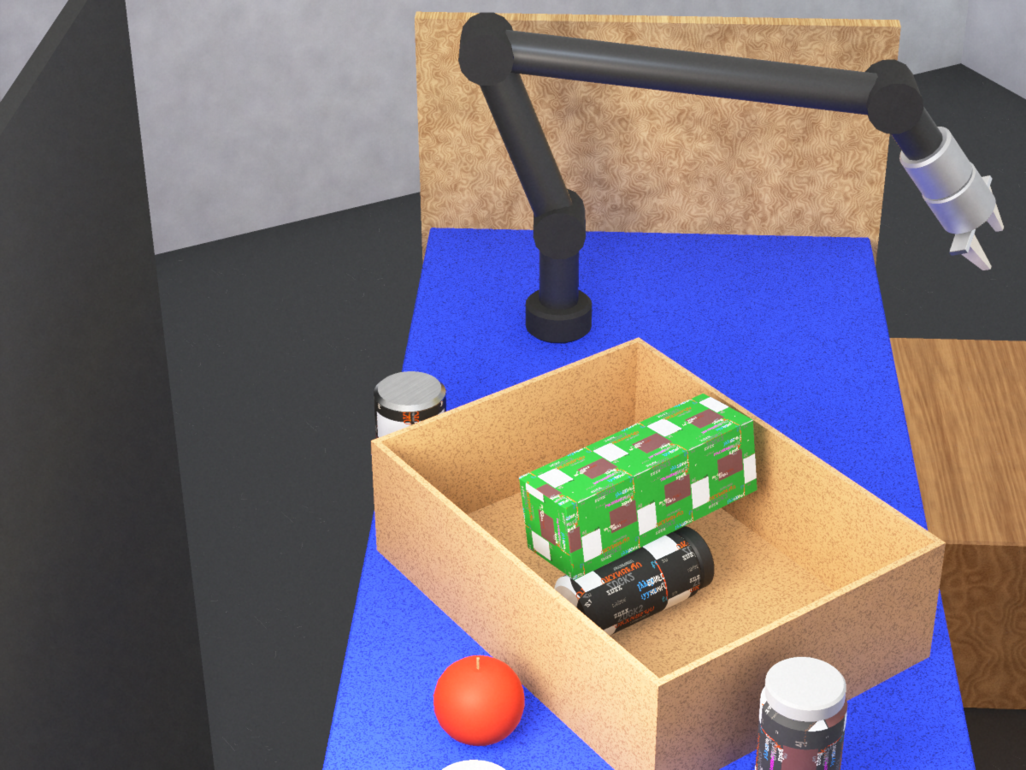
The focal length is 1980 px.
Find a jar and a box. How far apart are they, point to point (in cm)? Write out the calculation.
Jar: pixel (802, 717), depth: about 145.5 cm
Box: pixel (638, 485), depth: about 166.3 cm
Difference across the image: about 19.3 cm
Depth difference = 166.3 - 145.5 = 20.8 cm
Distance = sqrt(difference across the image^2 + depth difference^2) = sqrt(19.3^2 + 20.8^2) = 28.4 cm
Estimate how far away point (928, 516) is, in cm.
289.9
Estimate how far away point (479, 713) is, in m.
1.542
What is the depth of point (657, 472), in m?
1.671
